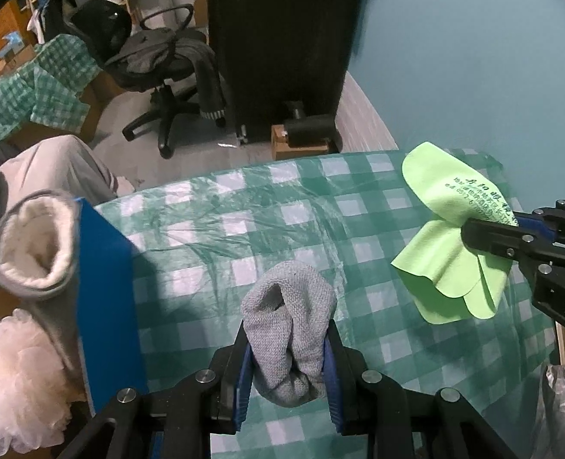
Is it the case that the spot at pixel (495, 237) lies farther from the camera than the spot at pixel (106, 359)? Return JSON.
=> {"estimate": false}
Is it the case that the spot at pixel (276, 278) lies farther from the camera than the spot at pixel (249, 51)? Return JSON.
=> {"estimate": false}
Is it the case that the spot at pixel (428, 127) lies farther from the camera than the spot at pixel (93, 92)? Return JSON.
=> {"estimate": false}
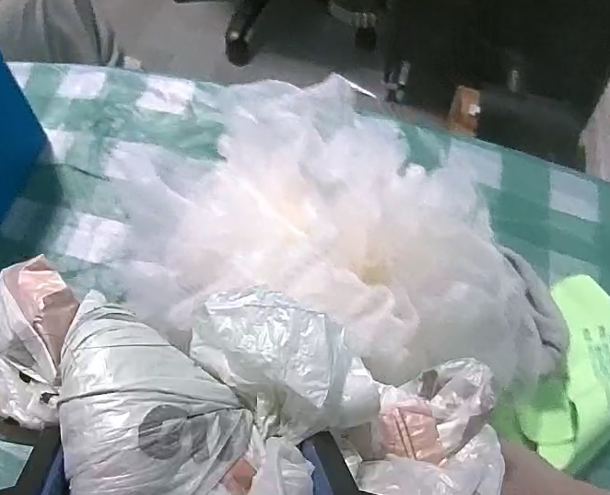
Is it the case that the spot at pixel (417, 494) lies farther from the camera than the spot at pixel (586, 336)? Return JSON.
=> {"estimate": false}
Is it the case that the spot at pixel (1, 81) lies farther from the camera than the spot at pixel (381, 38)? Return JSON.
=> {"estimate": false}
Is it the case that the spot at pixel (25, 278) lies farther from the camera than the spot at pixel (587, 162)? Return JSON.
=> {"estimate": false}
